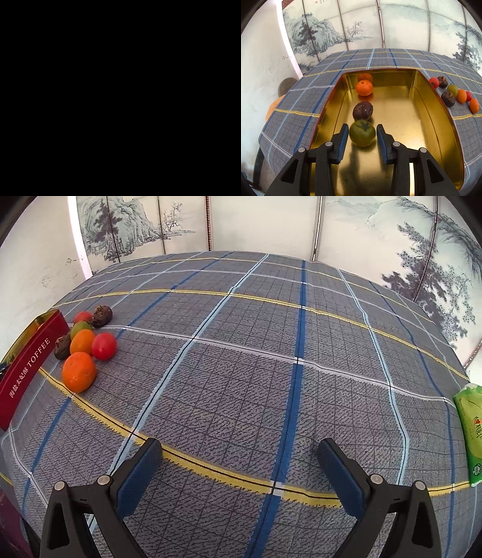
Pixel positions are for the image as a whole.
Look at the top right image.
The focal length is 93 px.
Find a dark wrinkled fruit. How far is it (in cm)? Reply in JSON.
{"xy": [362, 110], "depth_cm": 14.4}
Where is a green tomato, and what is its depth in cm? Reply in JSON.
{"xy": [362, 133], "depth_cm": 10.6}
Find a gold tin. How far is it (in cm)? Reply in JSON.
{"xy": [429, 120], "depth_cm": 13.2}
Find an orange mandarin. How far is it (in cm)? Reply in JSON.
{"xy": [364, 87], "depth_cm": 18.8}
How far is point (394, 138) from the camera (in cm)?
12.8
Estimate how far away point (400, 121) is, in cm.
14.7
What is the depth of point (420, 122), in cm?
13.7
